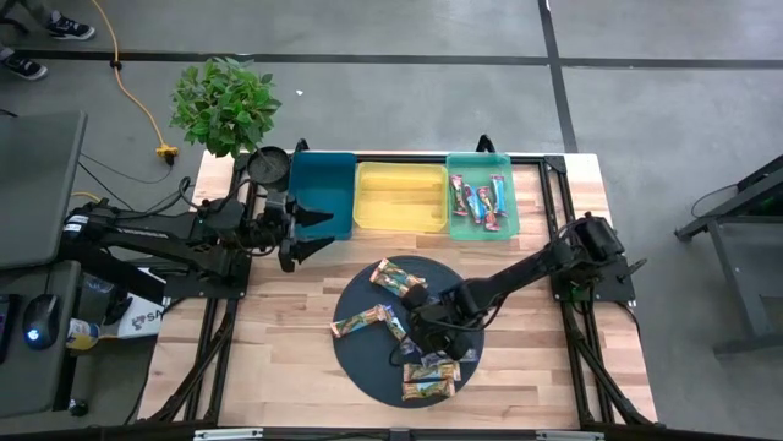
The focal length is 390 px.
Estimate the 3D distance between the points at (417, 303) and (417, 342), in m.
0.090
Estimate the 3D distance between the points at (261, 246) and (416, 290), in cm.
36.1
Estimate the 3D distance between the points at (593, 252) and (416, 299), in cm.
38.3
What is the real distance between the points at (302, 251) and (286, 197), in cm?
13.0
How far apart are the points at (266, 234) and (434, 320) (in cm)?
36.2
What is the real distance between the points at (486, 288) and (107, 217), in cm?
71.5
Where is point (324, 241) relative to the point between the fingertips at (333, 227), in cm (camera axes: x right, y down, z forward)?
-1.1, 2.7, -3.5
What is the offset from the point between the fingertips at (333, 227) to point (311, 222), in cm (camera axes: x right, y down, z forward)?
-5.1, -0.9, 3.6
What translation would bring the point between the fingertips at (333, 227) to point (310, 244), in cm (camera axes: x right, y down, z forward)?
-3.7, 3.1, -4.2
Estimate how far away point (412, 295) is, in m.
0.889
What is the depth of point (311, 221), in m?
0.801
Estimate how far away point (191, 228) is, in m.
0.726
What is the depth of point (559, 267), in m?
0.658
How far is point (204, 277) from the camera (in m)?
0.908
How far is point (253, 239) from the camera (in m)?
0.728
